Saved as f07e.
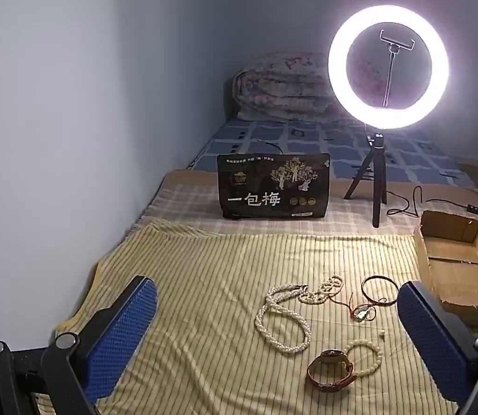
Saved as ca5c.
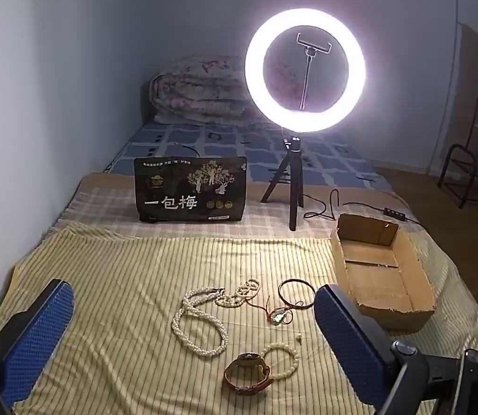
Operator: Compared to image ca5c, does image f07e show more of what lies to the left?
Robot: yes
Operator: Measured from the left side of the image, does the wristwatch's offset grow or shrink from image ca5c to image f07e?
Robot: grow
